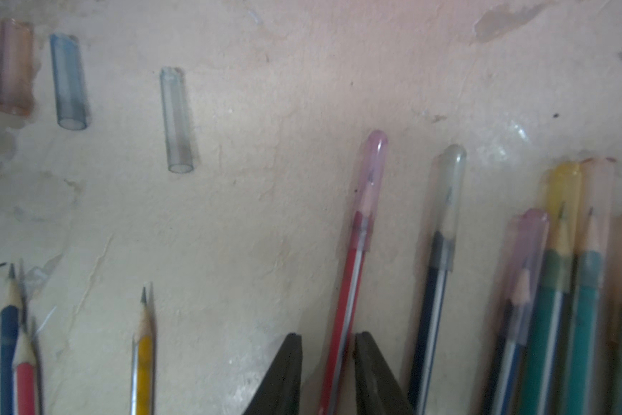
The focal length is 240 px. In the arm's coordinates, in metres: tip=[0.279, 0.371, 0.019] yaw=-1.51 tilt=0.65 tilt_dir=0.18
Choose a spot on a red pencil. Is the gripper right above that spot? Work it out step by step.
Red pencil: at (347, 298)
Spot straight below the gripper: (329, 350)
Offset right in the image ≈ 0.007 m
Offset up in the image ≈ 0.019 m
Image right, in the arm's axes = (cos(yaw), sin(yaw)) = (cos(-1.51), sin(-1.51)) = (0.061, -0.998)
Image up, in the arm's axes = (-sin(yaw), cos(yaw)) = (0.998, 0.061)
Move = offset right · image right + offset up · image up = 0.007 · (0.061, -0.998) + 0.019 · (0.998, 0.061) = (0.019, -0.006) m
Target = tip + move = (0.279, 0.371) + (0.019, -0.006) = (0.298, 0.365) m
Length of the move = √(0.019² + (-0.006)²) = 0.01992 m
Lined up (within 0.02 m)? 0.01992 < 0.02, so yes
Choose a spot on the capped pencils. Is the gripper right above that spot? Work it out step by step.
Capped pencils: at (584, 298)
Spot straight below the gripper: (329, 350)
Offset right in the image ≈ 0.094 m
Offset up in the image ≈ 0.021 m
Image right, in the arm's axes = (cos(yaw), sin(yaw)) = (cos(-1.51), sin(-1.51)) = (0.061, -0.998)
Image up, in the arm's axes = (-sin(yaw), cos(yaw)) = (0.998, 0.061)
Move = offset right · image right + offset up · image up = 0.094 · (0.061, -0.998) + 0.021 · (0.998, 0.061) = (0.027, -0.093) m
Target = tip + move = (0.279, 0.371) + (0.027, -0.093) = (0.306, 0.278) m
Length of the move = √(0.027² + (-0.093)²) = 0.097 m
Lined up (within 0.02 m)? 0.097 ≥ 0.02, so no
